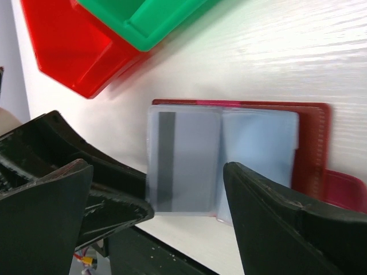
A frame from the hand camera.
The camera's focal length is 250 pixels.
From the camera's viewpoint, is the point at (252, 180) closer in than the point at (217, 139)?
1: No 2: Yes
2

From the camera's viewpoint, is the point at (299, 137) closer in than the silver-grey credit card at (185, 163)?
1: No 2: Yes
2

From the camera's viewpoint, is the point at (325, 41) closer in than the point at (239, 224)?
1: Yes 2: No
2

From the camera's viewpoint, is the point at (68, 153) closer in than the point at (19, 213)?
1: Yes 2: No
2

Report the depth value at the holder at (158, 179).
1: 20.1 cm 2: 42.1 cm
1

